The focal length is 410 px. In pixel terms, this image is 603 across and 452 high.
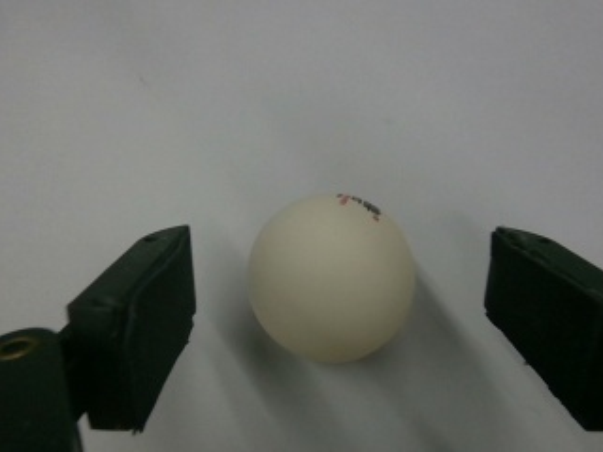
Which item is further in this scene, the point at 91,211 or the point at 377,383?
the point at 91,211

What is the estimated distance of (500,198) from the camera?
13.0 cm

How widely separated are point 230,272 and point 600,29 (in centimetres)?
17.6

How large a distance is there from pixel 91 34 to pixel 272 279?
5.38 inches

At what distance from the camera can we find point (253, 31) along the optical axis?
0.16 metres

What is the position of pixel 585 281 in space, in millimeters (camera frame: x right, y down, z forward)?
(47, 9, 67)

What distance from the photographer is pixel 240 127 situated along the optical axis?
0.14 m

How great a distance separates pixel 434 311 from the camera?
0.11 meters

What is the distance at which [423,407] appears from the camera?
10.4 centimetres

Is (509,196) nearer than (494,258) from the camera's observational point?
No

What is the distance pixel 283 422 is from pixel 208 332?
3.1 centimetres

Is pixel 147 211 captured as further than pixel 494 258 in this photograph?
Yes

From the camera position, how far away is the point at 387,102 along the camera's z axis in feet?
0.48

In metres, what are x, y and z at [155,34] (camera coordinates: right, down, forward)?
(-0.057, -0.075, 0.161)

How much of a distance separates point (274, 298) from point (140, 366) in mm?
32

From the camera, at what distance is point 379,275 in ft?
0.28

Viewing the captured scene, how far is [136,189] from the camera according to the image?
13.1 cm

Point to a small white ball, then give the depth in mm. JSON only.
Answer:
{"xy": [332, 279], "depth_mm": 82}
